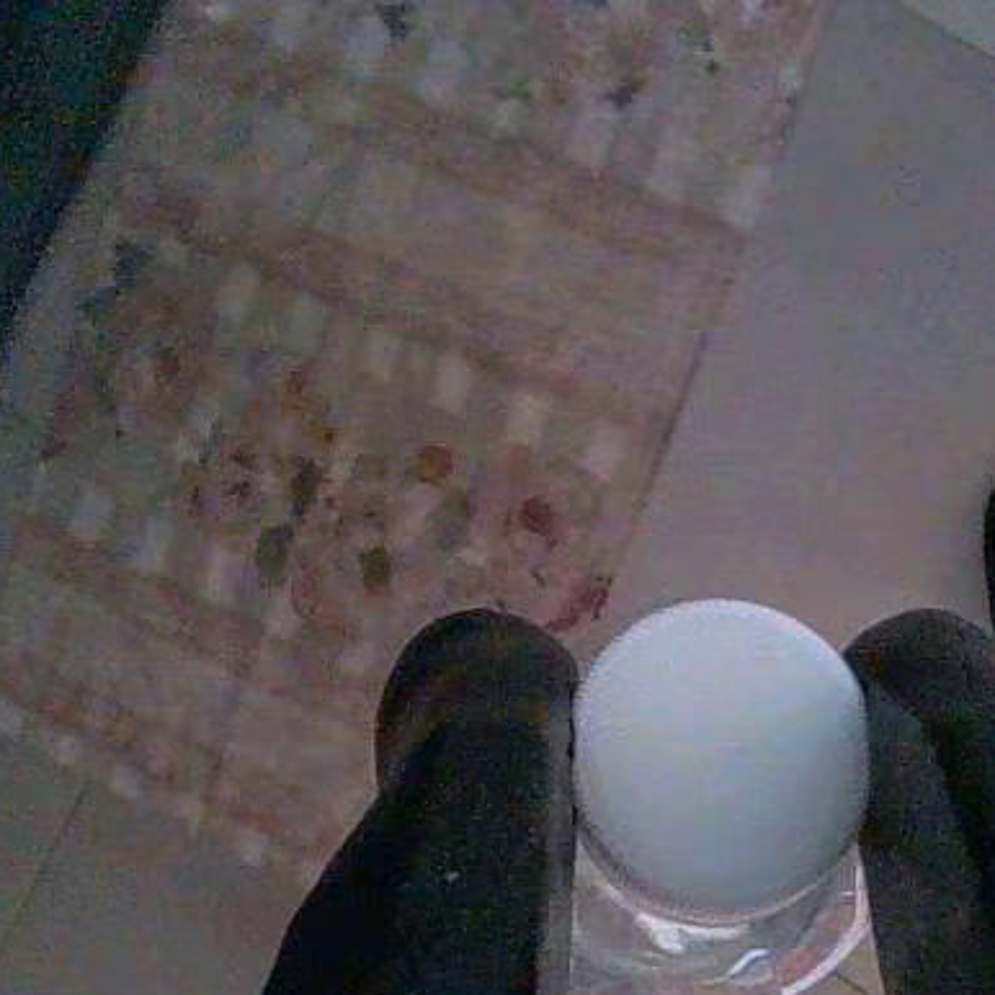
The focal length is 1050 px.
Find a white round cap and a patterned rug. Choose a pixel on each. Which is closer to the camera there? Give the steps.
White round cap: pixel (720, 761), depth ≈ 8.7 cm
Patterned rug: pixel (346, 387), depth ≈ 67.6 cm
Compare the depths: 8.7 < 67.6
Closer to the camera: white round cap
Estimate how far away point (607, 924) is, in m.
0.103
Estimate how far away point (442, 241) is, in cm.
65.3
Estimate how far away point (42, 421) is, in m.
0.718
